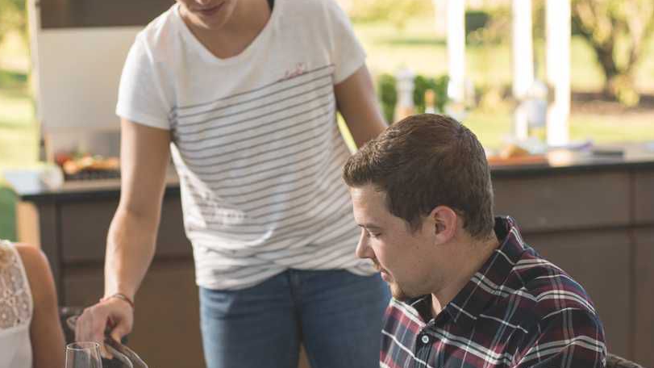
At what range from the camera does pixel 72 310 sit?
7.73 feet

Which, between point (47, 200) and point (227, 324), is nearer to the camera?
point (227, 324)

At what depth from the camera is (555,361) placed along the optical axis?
4.62 ft

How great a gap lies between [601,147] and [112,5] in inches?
69.2

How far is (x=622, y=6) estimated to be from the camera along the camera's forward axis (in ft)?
28.7

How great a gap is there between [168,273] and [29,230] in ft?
1.42

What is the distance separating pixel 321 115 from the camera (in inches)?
91.2

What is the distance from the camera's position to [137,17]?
3.71 metres

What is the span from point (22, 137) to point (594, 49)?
4.43 m

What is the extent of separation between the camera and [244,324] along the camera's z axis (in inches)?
91.9

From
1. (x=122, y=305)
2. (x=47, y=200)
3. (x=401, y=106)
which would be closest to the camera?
(x=122, y=305)

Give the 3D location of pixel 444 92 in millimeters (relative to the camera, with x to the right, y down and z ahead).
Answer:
(423, -329, 4106)

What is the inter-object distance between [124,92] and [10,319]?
499 mm

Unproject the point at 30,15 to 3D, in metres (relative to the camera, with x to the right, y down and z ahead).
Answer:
(-0.93, -0.53, 3.60)

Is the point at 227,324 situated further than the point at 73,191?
No

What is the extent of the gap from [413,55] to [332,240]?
6.71 m

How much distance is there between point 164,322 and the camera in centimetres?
341

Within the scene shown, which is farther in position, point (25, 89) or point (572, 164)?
point (25, 89)

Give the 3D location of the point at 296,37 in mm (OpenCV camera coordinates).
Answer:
(-61, -292, 2290)

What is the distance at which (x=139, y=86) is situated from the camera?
2.27 m

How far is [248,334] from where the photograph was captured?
91.9 inches

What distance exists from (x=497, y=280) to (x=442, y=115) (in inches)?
9.4

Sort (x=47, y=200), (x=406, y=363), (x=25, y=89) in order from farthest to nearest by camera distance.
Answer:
(x=25, y=89)
(x=47, y=200)
(x=406, y=363)
